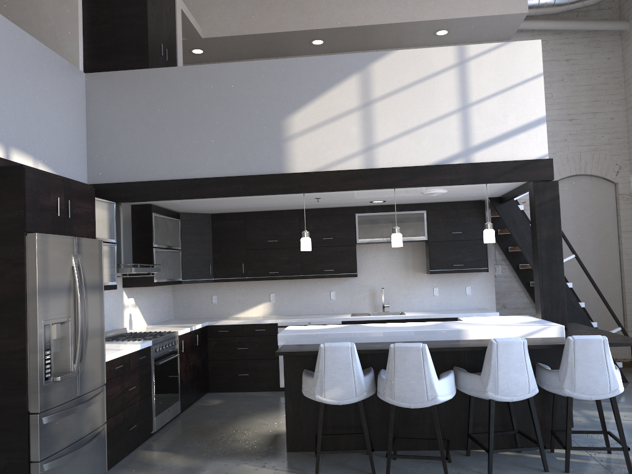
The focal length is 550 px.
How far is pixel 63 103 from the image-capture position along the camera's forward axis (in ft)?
16.2

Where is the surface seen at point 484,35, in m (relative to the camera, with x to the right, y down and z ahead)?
(2.32, -2.89, 7.53)

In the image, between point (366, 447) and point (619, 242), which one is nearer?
point (366, 447)

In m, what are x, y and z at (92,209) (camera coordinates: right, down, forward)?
(-1.70, -0.27, 4.15)

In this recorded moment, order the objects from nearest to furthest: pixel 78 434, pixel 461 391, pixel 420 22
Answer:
pixel 78 434, pixel 461 391, pixel 420 22

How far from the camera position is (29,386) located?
3306 mm

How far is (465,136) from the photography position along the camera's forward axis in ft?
16.5

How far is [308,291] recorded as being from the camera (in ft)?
24.3

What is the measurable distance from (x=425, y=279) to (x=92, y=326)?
454 centimetres

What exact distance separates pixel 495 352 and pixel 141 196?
3.47m

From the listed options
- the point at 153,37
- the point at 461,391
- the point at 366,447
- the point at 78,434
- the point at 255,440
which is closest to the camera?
the point at 78,434

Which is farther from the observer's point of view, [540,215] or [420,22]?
[420,22]

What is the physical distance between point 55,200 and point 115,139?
182 centimetres

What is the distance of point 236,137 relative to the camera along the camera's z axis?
17.1ft

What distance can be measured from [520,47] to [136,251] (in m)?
4.40

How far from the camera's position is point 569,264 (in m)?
7.58

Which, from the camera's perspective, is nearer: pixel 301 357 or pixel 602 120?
pixel 301 357

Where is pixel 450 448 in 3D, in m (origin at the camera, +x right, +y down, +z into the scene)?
(1.07, 1.61, 4.35)

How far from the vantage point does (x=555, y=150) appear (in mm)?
7593

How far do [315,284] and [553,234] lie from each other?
11.0ft

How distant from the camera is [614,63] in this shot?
757cm

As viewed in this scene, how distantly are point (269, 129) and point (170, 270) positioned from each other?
2.32 meters

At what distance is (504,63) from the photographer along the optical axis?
16.5 ft
